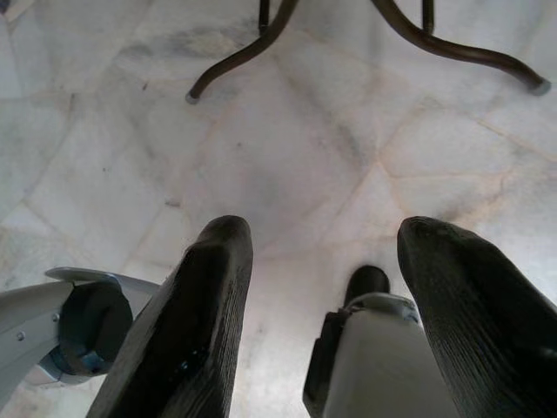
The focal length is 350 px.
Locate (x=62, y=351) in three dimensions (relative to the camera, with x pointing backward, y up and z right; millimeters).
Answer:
(-297, -124, -184)

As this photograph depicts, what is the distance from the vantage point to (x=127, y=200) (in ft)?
2.457

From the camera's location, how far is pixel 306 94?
0.680m

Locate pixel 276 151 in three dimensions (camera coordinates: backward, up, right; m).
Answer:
(-0.678, 0.102, -0.005)

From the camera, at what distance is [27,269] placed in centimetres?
79.7

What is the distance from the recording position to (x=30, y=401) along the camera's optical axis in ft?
2.477

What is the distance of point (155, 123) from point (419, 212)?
56.5 centimetres

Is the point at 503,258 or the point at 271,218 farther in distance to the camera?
the point at 271,218

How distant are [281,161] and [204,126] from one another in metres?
0.184

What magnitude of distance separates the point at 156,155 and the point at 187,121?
9.8cm

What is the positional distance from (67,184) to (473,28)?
893 millimetres

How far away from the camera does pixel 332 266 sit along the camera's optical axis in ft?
2.046

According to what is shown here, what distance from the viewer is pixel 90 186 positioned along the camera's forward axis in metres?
0.786

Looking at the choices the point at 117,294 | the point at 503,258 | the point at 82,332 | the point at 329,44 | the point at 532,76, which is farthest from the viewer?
the point at 329,44

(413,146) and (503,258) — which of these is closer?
(503,258)

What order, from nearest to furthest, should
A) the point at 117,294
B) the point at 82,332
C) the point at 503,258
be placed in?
the point at 503,258 < the point at 82,332 < the point at 117,294

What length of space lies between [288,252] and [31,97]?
0.756 m

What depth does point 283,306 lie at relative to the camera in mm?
634

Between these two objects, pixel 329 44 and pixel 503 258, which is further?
pixel 329 44

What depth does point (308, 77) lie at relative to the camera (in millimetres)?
684

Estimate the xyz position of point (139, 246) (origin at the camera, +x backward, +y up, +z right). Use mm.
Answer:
(-724, -84, -287)

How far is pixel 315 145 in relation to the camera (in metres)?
0.662

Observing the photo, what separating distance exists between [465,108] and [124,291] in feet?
1.973
